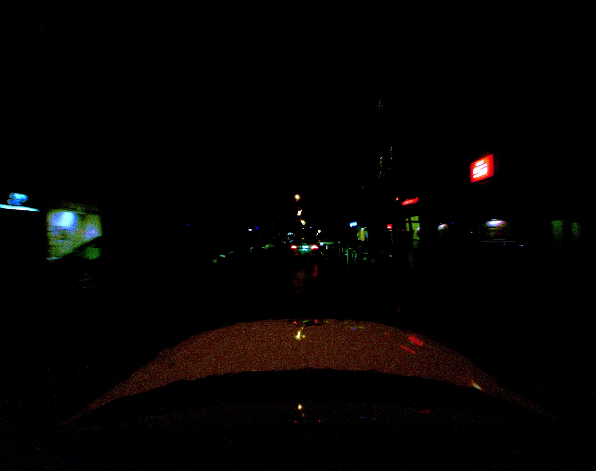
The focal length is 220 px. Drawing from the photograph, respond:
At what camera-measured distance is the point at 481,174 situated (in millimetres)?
8788

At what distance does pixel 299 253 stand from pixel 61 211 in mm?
12266

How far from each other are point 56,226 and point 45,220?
113 cm

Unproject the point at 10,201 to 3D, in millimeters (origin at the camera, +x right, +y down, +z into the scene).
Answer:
(-8982, -982, 6873)

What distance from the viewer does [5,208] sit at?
6784 mm

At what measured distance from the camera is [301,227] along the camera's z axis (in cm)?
1656

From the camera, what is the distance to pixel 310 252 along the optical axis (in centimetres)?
1640

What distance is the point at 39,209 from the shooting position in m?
7.63

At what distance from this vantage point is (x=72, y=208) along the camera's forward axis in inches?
378

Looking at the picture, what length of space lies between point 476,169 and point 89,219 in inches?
662

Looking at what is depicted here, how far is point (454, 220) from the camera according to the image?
10.6 meters

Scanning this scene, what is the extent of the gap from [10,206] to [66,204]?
159 cm

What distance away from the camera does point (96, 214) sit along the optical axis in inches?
397

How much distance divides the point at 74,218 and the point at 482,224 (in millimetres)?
19394

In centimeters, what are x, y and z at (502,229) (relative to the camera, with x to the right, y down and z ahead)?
(1004, -24, 1120)

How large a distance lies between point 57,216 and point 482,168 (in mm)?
16972

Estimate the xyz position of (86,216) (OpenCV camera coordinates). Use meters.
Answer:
(-9.66, -0.79, 10.00)

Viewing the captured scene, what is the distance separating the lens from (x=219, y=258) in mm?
14147
